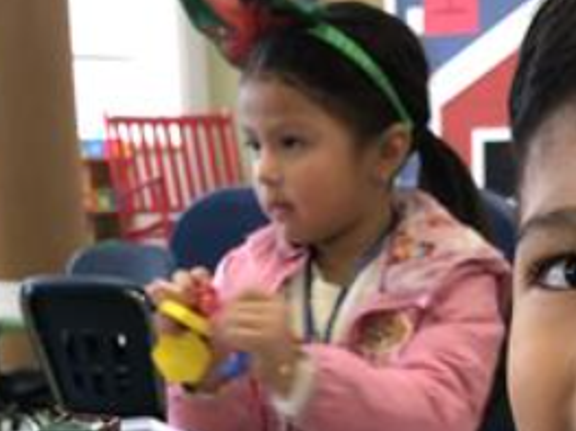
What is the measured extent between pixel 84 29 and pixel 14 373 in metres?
5.13

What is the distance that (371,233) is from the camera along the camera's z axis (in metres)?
1.53

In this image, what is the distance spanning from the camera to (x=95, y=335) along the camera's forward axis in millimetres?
2624

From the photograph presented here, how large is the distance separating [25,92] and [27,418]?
1.63m

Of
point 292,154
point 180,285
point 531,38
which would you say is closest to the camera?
point 531,38

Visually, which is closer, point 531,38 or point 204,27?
point 531,38

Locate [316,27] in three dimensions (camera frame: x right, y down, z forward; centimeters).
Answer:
(3, -22, 148)

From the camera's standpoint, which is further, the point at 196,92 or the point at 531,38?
the point at 196,92

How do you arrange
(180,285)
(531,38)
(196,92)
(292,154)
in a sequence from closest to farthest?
1. (531,38)
2. (180,285)
3. (292,154)
4. (196,92)

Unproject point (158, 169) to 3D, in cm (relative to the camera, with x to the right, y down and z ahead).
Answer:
(-76, -27, 734)

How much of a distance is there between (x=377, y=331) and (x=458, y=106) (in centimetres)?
314

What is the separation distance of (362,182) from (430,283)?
0.15 meters

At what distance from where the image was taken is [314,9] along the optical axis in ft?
4.92

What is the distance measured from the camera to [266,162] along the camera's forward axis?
4.84 ft

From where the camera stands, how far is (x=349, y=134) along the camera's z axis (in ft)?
4.85

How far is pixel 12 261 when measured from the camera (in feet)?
14.1

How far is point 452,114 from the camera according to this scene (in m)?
4.52

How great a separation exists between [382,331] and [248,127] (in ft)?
0.96

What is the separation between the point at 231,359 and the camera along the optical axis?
1.39m

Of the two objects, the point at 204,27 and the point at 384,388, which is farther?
the point at 204,27

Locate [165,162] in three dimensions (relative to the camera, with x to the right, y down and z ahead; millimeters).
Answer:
(-724, -307, 7357)

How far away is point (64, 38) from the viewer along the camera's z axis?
4.36m

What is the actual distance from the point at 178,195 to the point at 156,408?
488 centimetres
